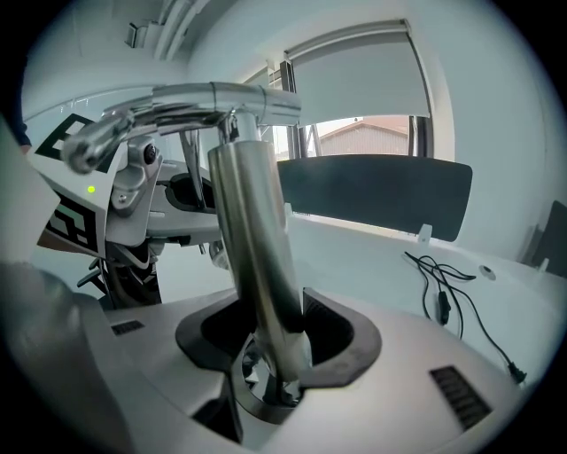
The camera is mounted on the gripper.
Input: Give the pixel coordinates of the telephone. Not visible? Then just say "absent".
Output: absent
